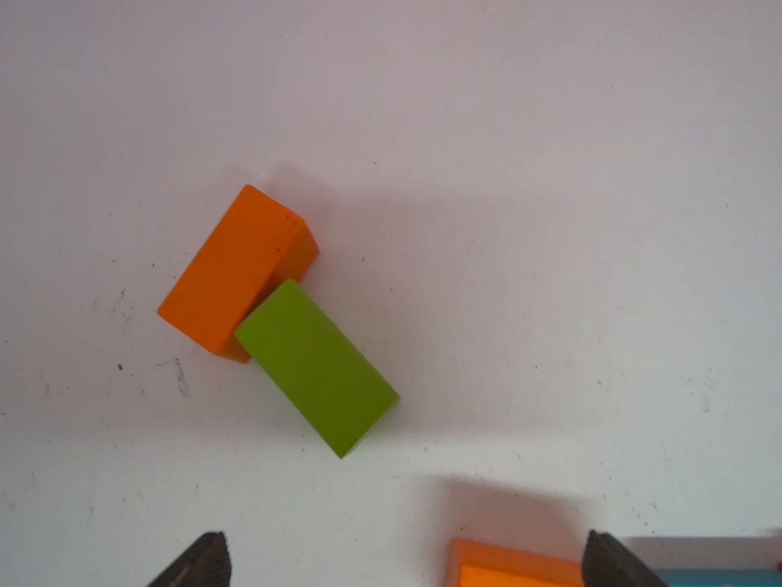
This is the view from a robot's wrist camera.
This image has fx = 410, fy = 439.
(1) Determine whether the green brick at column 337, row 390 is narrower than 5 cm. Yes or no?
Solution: yes
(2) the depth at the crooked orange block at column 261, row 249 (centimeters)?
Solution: 15.8 cm
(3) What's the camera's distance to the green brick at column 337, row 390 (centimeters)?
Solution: 14.7 cm
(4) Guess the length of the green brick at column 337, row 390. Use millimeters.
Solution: 60 mm
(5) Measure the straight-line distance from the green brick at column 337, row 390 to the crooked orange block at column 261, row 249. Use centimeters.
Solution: 6.0 cm
